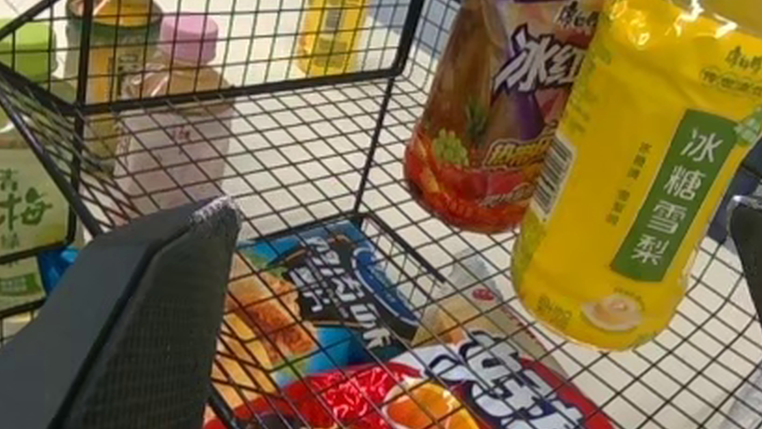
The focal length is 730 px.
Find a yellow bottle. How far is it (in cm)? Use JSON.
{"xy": [692, 69], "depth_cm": 19.6}
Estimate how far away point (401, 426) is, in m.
0.273
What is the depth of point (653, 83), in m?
0.203
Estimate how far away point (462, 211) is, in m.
0.280
